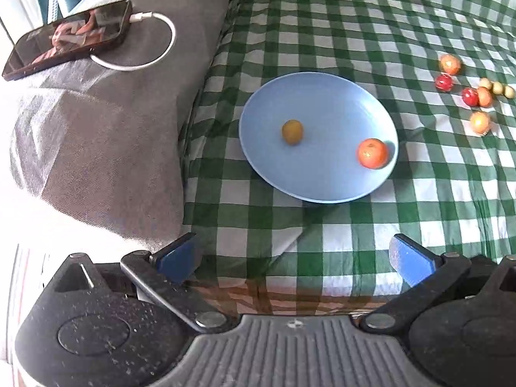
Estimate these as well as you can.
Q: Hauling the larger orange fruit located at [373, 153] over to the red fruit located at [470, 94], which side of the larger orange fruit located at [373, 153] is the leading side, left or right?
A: right
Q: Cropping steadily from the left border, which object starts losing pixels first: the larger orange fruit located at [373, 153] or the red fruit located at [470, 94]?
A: the larger orange fruit
